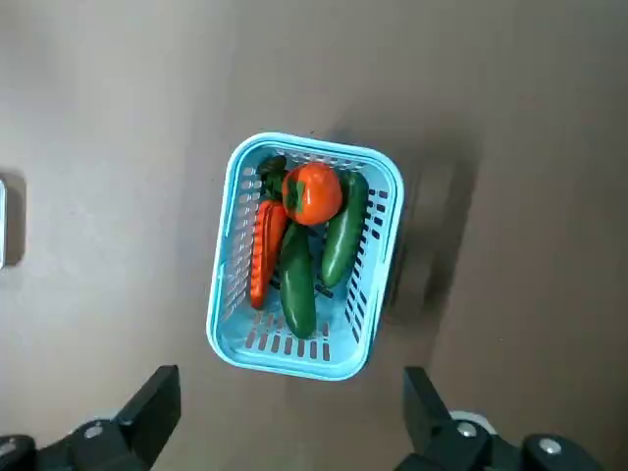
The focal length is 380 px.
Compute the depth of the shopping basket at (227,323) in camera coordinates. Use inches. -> 19.3 inches.
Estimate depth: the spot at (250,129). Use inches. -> 21.8 inches.
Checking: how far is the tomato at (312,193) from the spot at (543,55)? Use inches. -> 15.4 inches.
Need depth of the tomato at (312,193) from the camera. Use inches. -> 19.2 inches.
